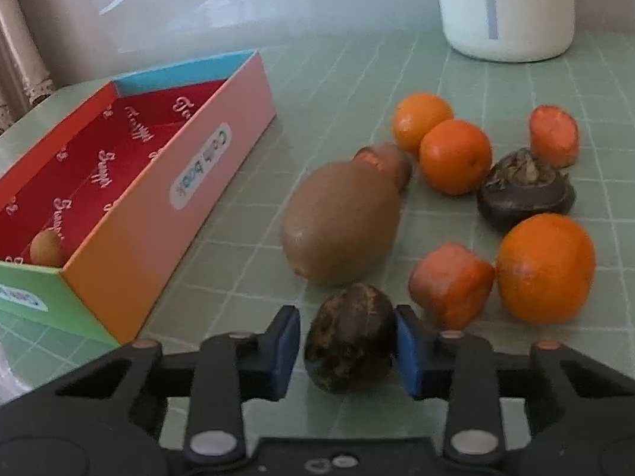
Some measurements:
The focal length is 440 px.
| the kiwi at column 341, row 219_width (inches) | 1.9 |
| the box depth value (inches) | 7.5 |
| real distance the dark fruit at column 522, row 187 to the kiwi at column 341, row 219 (inches) | 3.2 |
